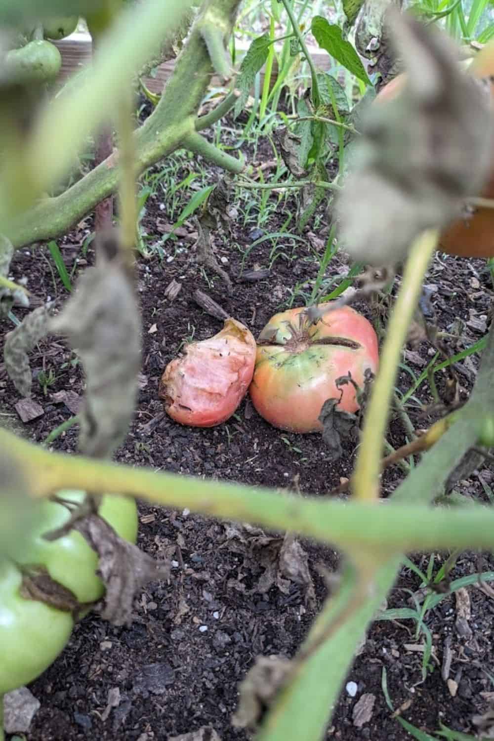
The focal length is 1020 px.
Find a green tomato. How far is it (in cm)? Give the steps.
Pixel: (74, 546)
Edge pixels: (0, 654), (133, 500)
Span in pixels = sqrt((133 - 0)^2 + (654 - 500)^2) = 203 px
True span: about 9.4 cm
Distance = focal length * true span / span in pixels = 1020 * 9.4 / 203 = 47.2 cm
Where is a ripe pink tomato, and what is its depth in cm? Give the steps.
Pixel: (309, 366)
Edge pixels: (258, 410), (364, 318)
Span in pixels = sqrt((364 - 258)^2 + (410 - 318)^2) = 140 px
True span: about 9.5 cm
Distance = focal length * true span / span in pixels = 1020 * 9.5 / 140 = 69.2 cm
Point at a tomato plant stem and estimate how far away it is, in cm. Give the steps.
Pixel: (390, 368)
Edge pixels: (358, 497), (425, 232)
Span in pixels = sqrt((425 - 358)^2 + (497 - 232)^2) = 273 px
True span: about 9.2 cm
Distance = focal length * true span / span in pixels = 1020 * 9.2 / 273 = 34.4 cm
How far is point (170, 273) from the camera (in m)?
0.833
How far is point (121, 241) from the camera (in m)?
0.320
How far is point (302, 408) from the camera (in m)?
0.671
